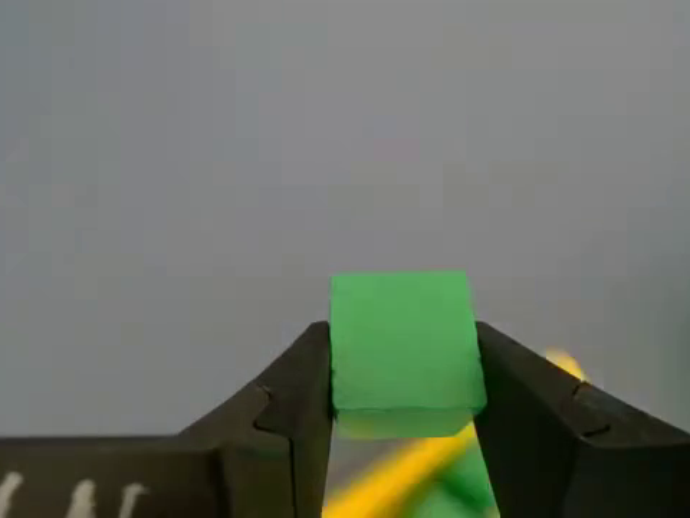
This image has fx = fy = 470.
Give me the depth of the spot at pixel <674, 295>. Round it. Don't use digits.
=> twenty-three centimetres
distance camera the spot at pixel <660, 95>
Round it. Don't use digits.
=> twenty-five centimetres
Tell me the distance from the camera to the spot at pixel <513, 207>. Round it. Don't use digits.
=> twenty-three centimetres
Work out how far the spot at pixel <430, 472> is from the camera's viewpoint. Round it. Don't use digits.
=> seventeen centimetres
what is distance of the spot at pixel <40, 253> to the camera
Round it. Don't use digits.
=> twenty-one centimetres
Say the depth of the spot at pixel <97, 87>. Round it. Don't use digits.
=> twenty-two centimetres
